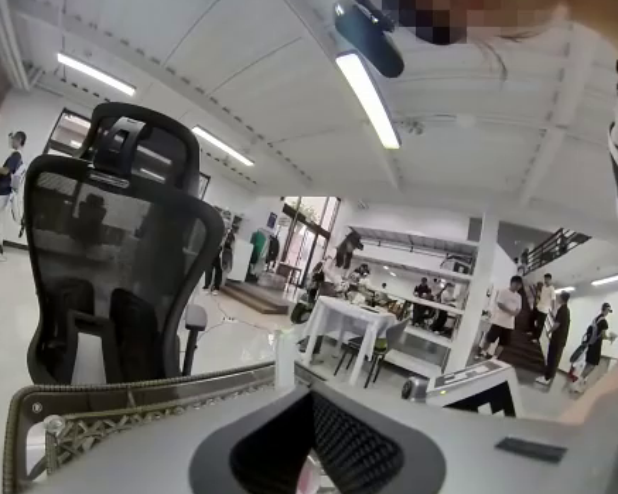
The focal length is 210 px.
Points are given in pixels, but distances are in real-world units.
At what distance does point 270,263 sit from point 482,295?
364.9cm

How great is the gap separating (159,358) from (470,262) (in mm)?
3344

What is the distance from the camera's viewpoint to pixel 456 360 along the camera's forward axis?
2145 mm

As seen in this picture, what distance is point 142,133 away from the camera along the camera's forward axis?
1.108 ft

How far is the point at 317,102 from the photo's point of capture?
2.393 m

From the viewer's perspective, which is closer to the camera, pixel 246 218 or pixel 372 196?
pixel 372 196

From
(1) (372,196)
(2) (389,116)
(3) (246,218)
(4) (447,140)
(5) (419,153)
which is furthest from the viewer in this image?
(3) (246,218)

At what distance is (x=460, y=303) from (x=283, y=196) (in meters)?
3.750

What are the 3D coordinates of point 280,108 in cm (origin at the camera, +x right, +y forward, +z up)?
(-35.5, 263.4, 185.0)

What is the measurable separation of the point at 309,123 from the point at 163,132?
9.539 feet

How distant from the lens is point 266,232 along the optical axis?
4457 millimetres

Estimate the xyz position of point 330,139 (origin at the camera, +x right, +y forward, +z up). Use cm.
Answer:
(31.7, 308.1, 160.7)

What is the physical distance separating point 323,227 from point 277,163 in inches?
59.39

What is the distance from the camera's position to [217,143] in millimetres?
3314

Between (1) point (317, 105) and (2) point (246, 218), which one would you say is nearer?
(1) point (317, 105)

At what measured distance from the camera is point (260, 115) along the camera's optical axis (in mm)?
2874

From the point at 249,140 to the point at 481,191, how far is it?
3783 millimetres

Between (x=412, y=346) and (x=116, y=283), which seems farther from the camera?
(x=412, y=346)

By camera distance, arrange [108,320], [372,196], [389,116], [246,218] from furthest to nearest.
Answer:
1. [246,218]
2. [372,196]
3. [389,116]
4. [108,320]

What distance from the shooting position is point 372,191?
376.7 centimetres

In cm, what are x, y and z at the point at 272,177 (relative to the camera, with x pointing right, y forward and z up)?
(-78.9, 461.0, 153.2)

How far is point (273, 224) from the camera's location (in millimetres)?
4481

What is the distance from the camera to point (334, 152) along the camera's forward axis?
11.121 feet
